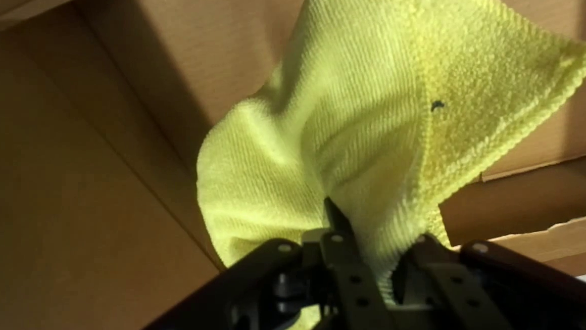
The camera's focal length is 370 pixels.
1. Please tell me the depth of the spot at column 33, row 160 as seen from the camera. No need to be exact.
19 cm
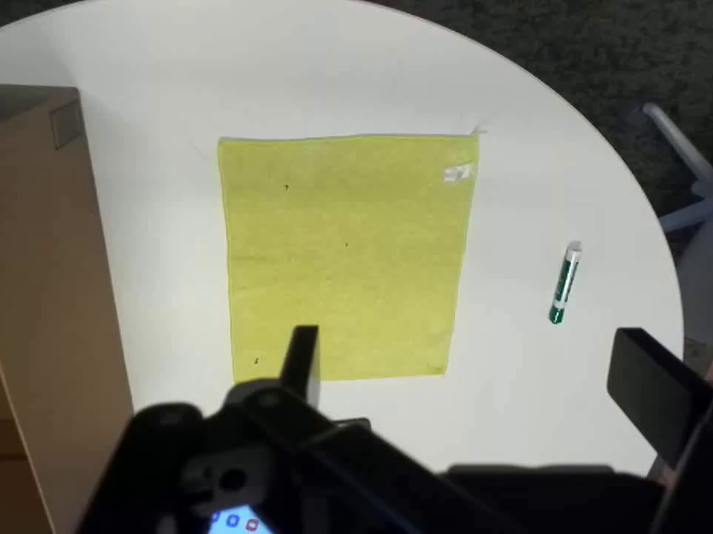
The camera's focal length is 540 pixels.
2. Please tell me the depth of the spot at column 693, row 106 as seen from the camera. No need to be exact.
147 cm
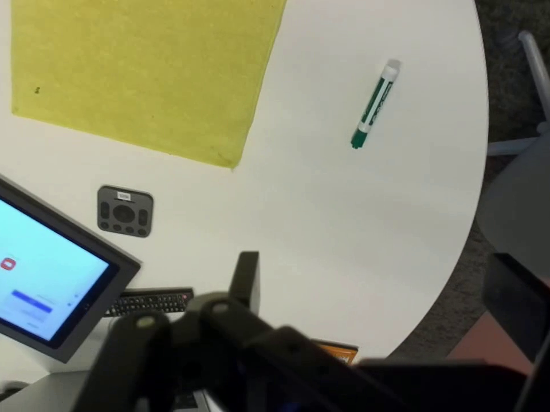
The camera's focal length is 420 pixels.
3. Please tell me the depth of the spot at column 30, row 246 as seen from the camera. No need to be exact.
69 cm
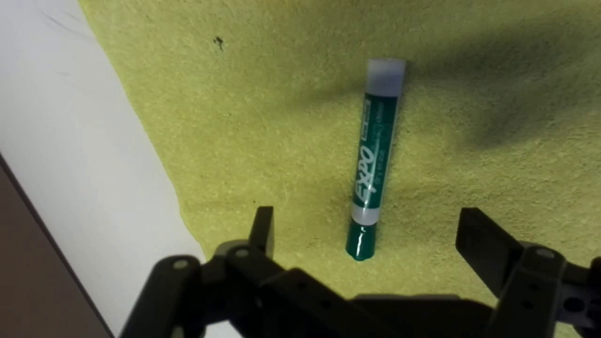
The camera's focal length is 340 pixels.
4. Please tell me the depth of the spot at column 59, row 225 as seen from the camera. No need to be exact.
30 cm
